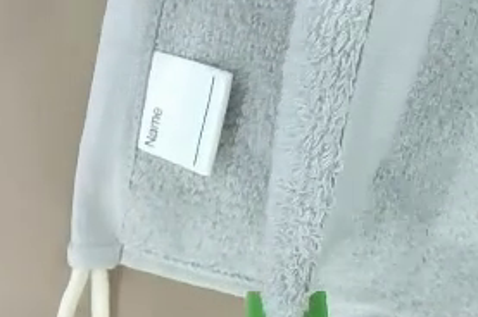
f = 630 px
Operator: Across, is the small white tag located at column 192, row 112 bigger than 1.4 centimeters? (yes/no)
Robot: Yes.
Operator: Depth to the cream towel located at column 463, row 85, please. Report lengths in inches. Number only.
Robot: 7.0
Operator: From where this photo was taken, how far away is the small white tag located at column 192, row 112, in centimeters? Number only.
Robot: 18.2
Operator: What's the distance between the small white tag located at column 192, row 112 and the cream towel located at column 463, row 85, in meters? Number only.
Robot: 0.080
